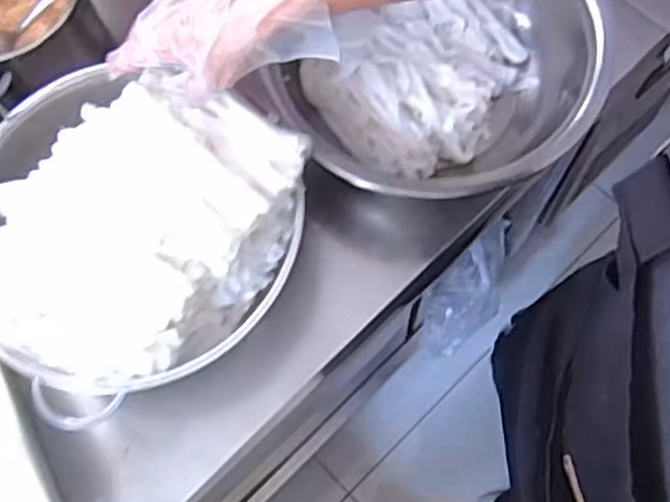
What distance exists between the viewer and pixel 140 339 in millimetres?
553

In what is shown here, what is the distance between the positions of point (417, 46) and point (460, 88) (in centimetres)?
5.9

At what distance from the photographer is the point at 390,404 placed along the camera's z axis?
1.40 meters

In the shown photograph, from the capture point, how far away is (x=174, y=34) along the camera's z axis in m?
0.53

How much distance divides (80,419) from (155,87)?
0.28 metres

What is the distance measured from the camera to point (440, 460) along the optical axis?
138.4cm

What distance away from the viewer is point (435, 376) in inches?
54.48

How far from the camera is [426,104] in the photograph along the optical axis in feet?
2.17

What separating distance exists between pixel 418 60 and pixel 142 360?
36.5cm

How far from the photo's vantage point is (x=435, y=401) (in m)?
1.39

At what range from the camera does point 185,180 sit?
566 mm

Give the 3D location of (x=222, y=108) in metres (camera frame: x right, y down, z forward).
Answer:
(-0.092, -0.118, 0.603)

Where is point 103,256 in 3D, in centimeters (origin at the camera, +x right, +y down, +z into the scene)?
(-18.0, 0.4, 57.3)

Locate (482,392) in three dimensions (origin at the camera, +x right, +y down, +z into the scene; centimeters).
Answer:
(28.1, 26.9, 137.2)

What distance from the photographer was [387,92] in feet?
2.18

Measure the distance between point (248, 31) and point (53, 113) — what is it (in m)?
0.23

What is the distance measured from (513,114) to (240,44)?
12.03 inches

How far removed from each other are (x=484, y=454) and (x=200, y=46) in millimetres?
1078
